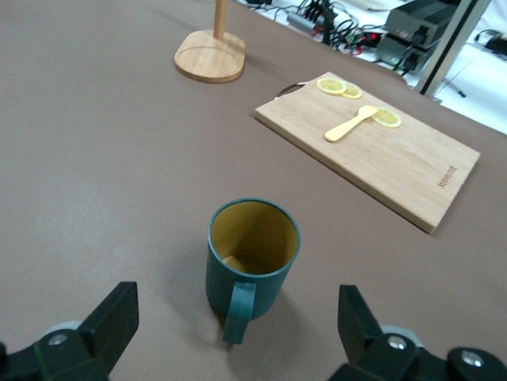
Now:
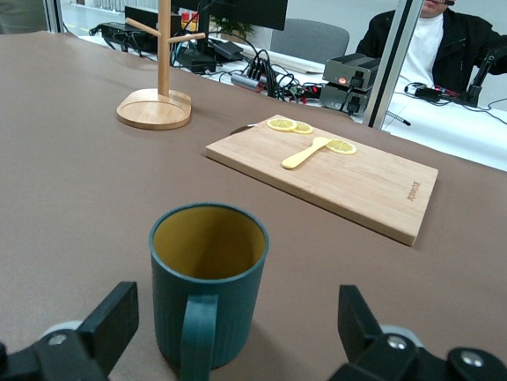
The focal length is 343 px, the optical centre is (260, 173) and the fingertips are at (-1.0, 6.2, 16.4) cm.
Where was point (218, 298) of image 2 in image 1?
[256, 286]
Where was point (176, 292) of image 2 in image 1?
[225, 274]
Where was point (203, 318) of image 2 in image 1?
[244, 301]
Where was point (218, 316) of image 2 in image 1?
[255, 297]
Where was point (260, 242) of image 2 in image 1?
[293, 240]
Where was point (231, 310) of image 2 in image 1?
[265, 291]
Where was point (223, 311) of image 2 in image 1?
[259, 292]
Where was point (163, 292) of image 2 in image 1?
[215, 272]
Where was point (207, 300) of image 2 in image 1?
[248, 287]
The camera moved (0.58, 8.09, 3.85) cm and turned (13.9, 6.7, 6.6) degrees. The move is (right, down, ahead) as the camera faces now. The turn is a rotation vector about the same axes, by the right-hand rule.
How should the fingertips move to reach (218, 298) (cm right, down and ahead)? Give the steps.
In image 1: (256, 286)
Lens distortion: small
Without the rotation = (256, 286) rotated by (-13.9, -6.7, -6.6) degrees = (233, 392)
Parallax in y = 392 - 298 = 94 px
Pixels from centre = 392 - 173 = 219 px
Depth = (focal length * move down - pixels from centre * move ahead) / parallax = (343 * 8.09 - 219 * 3.85) / 94 = (2774.87 - 843.15) / 94 = 1931.72 / 94 = 20.6 cm
Right of the camera = (x - centre x) * depth / focal length = (218 - 260) * 20.6 / 343 = -2.5 cm
Down from the camera = (y - centre y) * depth / focal length = (298 - 173) * 20.6 / 343 = 7.5 cm
From the fingertips = (right, down, depth) - fingertips = (-2.5, 7.5, 20.6) - (-1.0, 6.2, 16.4) = (-1.5, 1.3, 4.2) cm
Between the fingers? no
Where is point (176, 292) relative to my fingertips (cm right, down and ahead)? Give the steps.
In image 1: (225, 274)
Lens distortion: small
Without the rotation = (225, 274) rotated by (-13.9, -6.7, -6.6) degrees = (196, 383)
Parallax in y = 383 - 292 = 91 px
Pixels from centre = 383 - 173 = 210 px
Depth = (focal length * move down - pixels from centre * move ahead) / parallax = (343 * 8.09 - 210 * 3.85) / 91 = (2774.87 - 808.5) / 91 = 1966.37 / 91 = 21.6 cm
Right of the camera = (x - centre x) * depth / focal length = (176 - 260) * 21.6 / 343 = -5.3 cm
Down from the camera = (y - centre y) * depth / focal length = (292 - 173) * 21.6 / 343 = 7.5 cm
From the fingertips = (right, down, depth) - fingertips = (-5.3, 7.5, 21.6) - (-1.0, 6.2, 16.4) = (-4.3, 1.3, 5.2) cm
Between the fingers? no
